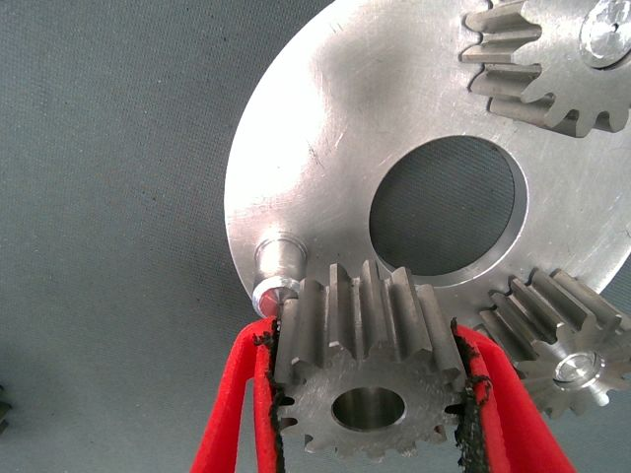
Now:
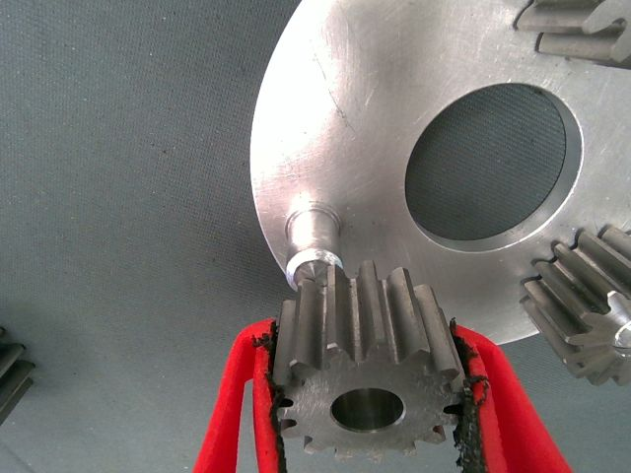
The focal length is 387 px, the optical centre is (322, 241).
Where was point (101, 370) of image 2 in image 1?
[80, 409]
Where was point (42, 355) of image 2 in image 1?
[20, 396]
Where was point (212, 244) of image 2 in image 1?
[197, 285]
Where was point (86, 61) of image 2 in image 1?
[84, 117]
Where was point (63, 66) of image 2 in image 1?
[62, 121]
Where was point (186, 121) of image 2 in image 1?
[176, 171]
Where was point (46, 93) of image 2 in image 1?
[44, 144]
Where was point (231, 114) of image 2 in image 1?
[218, 165]
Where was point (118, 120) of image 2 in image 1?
[111, 170]
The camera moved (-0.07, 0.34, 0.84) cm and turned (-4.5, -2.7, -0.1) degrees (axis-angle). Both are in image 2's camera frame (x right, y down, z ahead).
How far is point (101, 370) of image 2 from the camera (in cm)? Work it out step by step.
Match in image 1: (80, 409)
Lens distortion: small
With the camera's turn undone = (80, 409) rotated by (4.5, 2.7, 0.1) degrees = (111, 370)
Shift in x = 111 - 101 = 10 px
Pixels from centre = 111 - 322 = -211 px
Depth = (focal length * move right - pixels from centre * move ahead) / shift = (387 * (-0.07) - (-211) * 0.84) / 10 = (-27.09 - (-177.24)) / 10 = 150.15 / 10 = 15.0 cm
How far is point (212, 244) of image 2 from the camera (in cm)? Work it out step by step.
Match in image 1: (197, 285)
Lens distortion: small
With the camera's turn undone = (197, 285) rotated by (4.5, 2.7, 0.1) degrees = (217, 254)
Shift in y = 254 - 244 = 10 px
Pixels from centre = 254 - 241 = 13 px
Depth = (focal length * move down - pixels from centre * move ahead) / shift = (387 * 0.34 - 13 * 0.84) / 10 = (131.58 - 10.92) / 10 = 120.66 / 10 = 12.1 cm
